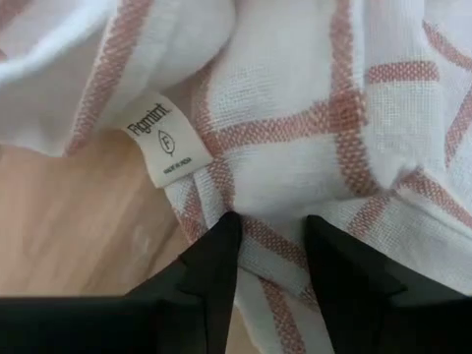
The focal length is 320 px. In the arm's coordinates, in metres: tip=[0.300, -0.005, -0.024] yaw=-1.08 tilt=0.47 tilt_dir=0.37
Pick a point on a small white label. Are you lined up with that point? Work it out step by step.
Small white label: pixel (161, 138)
Spot straight below the gripper: (274, 235)
Gap right in the image: about -0.037 m
Gap up in the image: about 0.032 m
Image right, in the arm's axes = (cos(yaw), sin(yaw)) = (cos(-1.08), sin(-1.08)) = (0.471, -0.882)
Image up, in the arm's axes = (-sin(yaw), cos(yaw)) = (0.882, 0.471)
Move = gap right * image right + gap up * image up = -0.037 * (0.471, -0.882) + 0.032 * (0.882, 0.471) = (0.011, 0.048) m
Target = tip + move = (0.300, -0.005) + (0.011, 0.048) = (0.311, 0.043) m
Distance to move = sqrt(0.011^2 + 0.048^2) = 0.049 m
Lined up (within 0.02 m)? 0.049 >= 0.02, so no
